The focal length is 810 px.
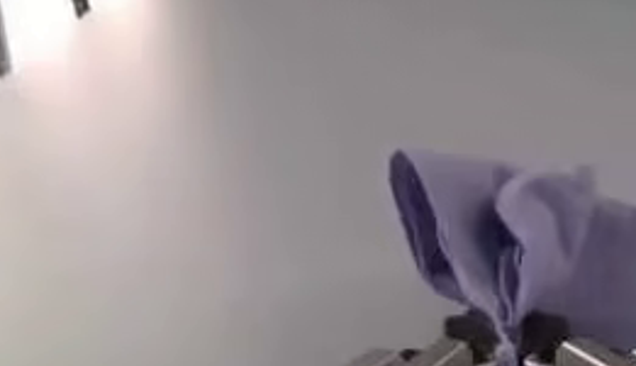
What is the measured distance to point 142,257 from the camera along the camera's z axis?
0.314 m

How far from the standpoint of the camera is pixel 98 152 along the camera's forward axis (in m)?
0.387

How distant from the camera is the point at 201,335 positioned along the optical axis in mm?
273

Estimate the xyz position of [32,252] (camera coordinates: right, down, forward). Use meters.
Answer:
(-0.105, 0.025, 0.326)

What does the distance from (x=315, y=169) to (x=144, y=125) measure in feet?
0.321

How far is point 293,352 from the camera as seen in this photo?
0.261m

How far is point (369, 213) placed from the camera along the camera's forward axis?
1.047 ft

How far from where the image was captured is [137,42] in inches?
19.49

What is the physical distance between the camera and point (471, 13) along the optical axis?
1.586 feet

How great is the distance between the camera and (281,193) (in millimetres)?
339

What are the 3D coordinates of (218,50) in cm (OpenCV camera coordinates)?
(-5.5, -7.6, 47.2)

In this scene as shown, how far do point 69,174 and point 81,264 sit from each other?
7.1 cm

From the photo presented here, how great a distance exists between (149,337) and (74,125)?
0.550 ft

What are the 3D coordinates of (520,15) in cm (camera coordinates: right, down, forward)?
(12.3, -10.1, 47.2)

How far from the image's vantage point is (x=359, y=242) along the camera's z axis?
0.305m

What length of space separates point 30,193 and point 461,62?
0.218 metres
